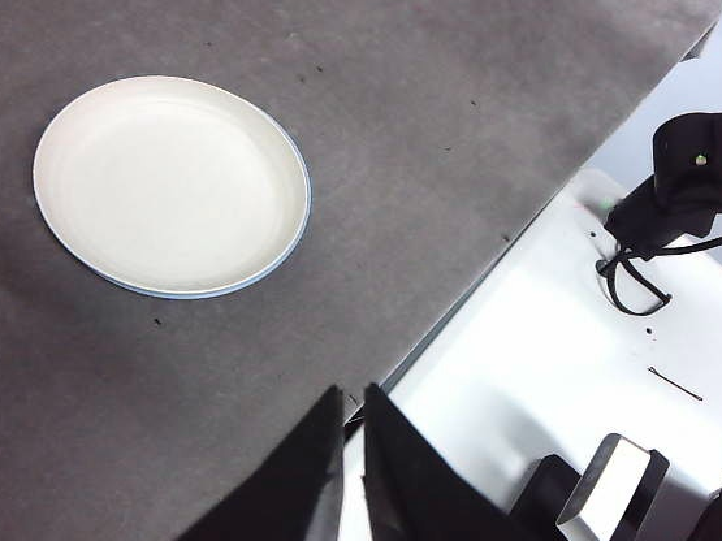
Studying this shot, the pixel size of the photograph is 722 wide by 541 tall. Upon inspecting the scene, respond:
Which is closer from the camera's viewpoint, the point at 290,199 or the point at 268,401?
the point at 268,401

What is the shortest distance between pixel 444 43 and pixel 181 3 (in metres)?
0.28

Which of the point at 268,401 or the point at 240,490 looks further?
the point at 268,401

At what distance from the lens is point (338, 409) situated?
0.360 ft

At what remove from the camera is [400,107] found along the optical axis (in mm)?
592

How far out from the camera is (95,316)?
16.78 inches

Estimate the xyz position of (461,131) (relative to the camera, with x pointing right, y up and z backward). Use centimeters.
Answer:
(10.2, 14.2, -60.2)

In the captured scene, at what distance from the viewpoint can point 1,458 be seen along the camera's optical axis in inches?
14.70

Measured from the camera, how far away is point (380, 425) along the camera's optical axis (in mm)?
101

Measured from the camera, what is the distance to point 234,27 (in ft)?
1.89

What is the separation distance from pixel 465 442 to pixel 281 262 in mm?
202

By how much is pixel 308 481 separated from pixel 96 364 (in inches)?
14.74

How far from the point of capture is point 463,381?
0.48 meters

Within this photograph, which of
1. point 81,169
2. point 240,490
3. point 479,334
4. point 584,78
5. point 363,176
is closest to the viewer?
point 240,490

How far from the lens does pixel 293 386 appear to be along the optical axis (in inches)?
17.51

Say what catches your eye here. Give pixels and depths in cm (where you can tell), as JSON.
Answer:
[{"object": "cable", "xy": [705, 245]}, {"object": "small metal-faced block", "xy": [606, 494], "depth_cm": 38.2}, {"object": "white plate", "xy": [169, 182], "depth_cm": 48.6}, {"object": "blue plate", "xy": [299, 226], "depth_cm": 48.9}]

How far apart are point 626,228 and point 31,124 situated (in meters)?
0.53

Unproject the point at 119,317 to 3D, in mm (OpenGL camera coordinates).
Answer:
(-176, -35, -430)
